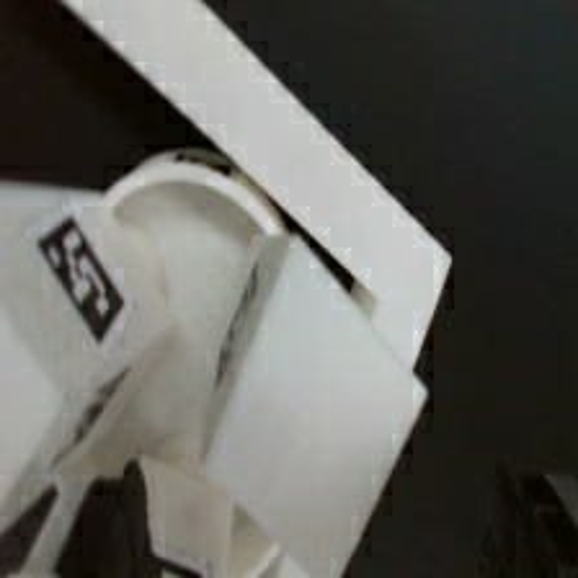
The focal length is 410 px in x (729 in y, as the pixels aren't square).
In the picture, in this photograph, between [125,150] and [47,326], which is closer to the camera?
[47,326]

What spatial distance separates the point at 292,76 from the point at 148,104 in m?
0.057

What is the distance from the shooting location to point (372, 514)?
196 mm

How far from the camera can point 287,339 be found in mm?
85

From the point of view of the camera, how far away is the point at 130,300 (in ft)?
0.423

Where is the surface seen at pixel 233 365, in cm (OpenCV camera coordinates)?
(-1.4, 1.1, 9.7)

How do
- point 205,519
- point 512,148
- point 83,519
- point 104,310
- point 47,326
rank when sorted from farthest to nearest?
point 512,148
point 205,519
point 104,310
point 47,326
point 83,519

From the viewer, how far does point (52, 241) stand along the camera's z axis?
106 mm

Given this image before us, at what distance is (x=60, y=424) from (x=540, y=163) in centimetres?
18.4

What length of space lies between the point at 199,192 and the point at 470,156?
0.112 m

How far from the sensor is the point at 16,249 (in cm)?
9.3

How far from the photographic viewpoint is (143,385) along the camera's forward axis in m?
0.172

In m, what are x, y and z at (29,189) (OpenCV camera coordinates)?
(-0.071, -0.014, 0.110)

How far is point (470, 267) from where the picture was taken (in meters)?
0.180

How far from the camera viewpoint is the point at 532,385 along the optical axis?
0.191 metres

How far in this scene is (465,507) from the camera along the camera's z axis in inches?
7.85

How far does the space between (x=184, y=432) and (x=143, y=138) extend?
7.0 centimetres

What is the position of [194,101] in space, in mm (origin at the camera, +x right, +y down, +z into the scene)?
(-32, -33, 132)

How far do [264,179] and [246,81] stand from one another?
0.74 inches

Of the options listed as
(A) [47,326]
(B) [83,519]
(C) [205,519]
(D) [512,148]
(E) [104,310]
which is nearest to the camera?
(B) [83,519]

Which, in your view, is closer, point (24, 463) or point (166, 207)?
point (24, 463)

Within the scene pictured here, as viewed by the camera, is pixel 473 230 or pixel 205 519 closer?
pixel 205 519

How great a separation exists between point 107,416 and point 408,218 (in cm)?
11.4
